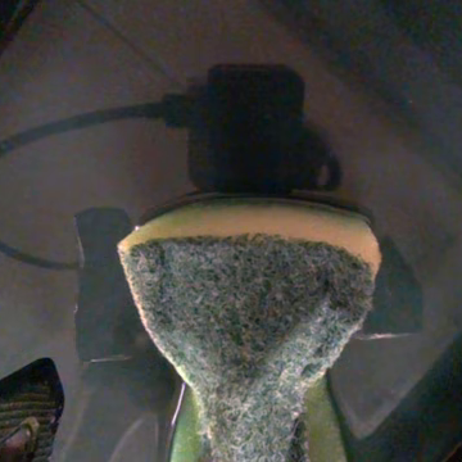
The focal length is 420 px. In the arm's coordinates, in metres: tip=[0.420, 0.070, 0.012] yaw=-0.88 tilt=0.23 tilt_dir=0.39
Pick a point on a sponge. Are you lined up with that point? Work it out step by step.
Sponge: at (248, 320)
Where the gripper would land: (265, 379)
Offset right in the picture ≈ -0.004 m
Offset up in the picture ≈ 0.020 m
Picture right, in the arm's axes = (cos(yaw), sin(yaw)) = (cos(-0.88), sin(-0.88)) = (0.637, -0.771)
Picture up, in the arm's axes = (-sin(yaw), cos(yaw)) = (0.771, 0.637)
Move = offset right · picture right + offset up · picture up = -0.004 · (0.637, -0.771) + 0.020 · (0.771, 0.637) = (0.013, 0.016) m
New position = tip + move = (0.420, 0.070) + (0.013, 0.016) = (0.433, 0.086) m
Length of the move = √(0.013² + 0.016²) = 0.021 m
Lined up (within 0.02 m)? 0.021 ≥ 0.02, so no
